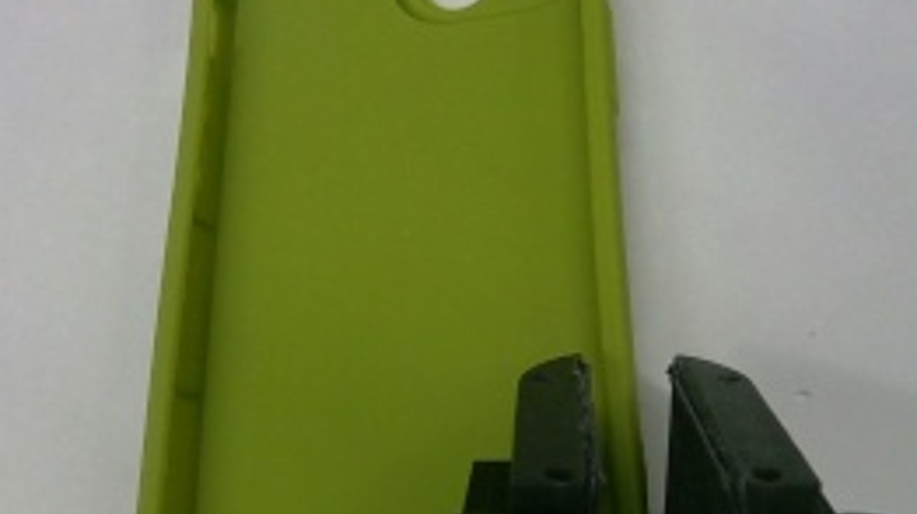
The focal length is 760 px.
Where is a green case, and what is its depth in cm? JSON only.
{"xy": [397, 257], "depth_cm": 13.1}
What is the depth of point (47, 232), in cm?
14.6
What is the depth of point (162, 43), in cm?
15.3
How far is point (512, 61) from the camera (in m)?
0.138
